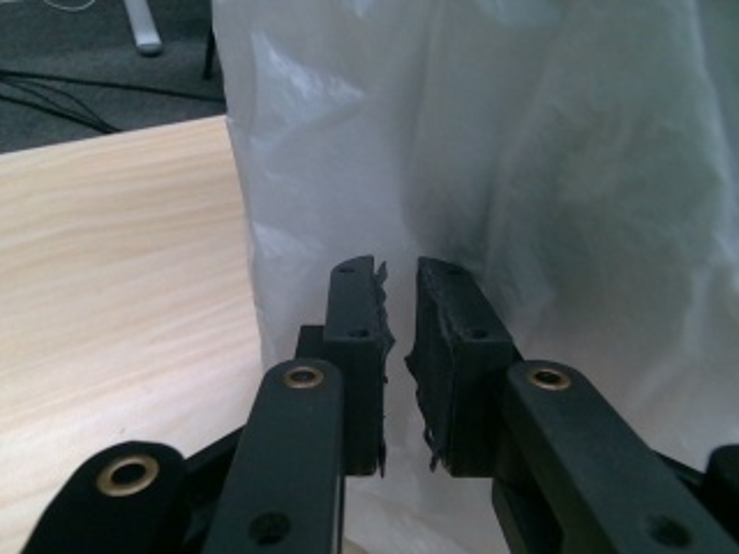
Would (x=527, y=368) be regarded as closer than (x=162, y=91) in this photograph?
Yes

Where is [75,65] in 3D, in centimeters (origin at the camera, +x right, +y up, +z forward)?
(-85.4, 61.3, 142.0)

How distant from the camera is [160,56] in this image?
4.963ft

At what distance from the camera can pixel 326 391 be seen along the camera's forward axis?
0.070 metres

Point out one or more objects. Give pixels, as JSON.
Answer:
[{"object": "liner", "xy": [560, 174]}]

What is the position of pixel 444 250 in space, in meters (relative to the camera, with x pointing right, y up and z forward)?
(0.019, 0.007, 0.125)

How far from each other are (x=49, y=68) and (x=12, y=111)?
210mm

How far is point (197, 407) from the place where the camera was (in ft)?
0.826

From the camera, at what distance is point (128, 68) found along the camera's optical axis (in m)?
1.456

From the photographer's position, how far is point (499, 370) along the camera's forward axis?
0.082 meters

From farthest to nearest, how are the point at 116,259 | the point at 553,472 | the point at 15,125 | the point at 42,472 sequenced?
the point at 15,125
the point at 116,259
the point at 42,472
the point at 553,472

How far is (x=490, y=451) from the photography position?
85 millimetres

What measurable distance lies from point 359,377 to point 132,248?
266 mm

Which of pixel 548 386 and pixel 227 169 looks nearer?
pixel 548 386

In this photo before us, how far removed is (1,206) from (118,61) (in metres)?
1.411

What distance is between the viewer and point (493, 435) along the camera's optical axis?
0.273ft

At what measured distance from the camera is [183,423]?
0.807 ft
